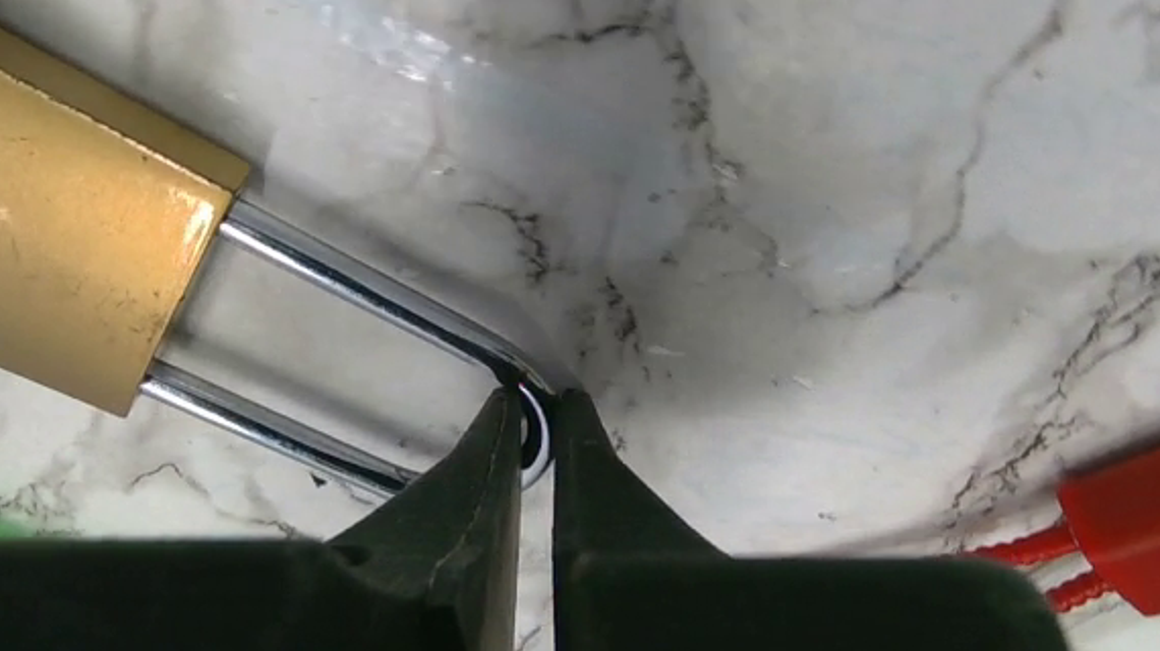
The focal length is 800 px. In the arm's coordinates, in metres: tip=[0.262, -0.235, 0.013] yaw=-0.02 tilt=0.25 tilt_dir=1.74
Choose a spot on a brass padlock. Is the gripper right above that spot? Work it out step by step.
Brass padlock: at (74, 208)
Where the gripper would land: (546, 402)
Gap right in the image ≈ -0.069 m
Gap up in the image ≈ 0.047 m
Image right, in the arm's axes = (cos(yaw), sin(yaw)) = (cos(-0.02), sin(-0.02)) = (1.000, -0.020)
Image up, in the arm's axes = (-sin(yaw), cos(yaw)) = (0.020, 1.000)
Move = gap right × image right + gap up × image up = -0.069 × (1.000, -0.020) + 0.047 × (0.020, 1.000) = (-0.068, 0.048) m
Target = tip + move = (0.262, -0.235) + (-0.068, 0.048) = (0.194, -0.187) m
Distance to move = √((-0.068)² + 0.048²) = 0.083 m
Lined up (within 0.02 m)? 0.083 ≥ 0.02, so no
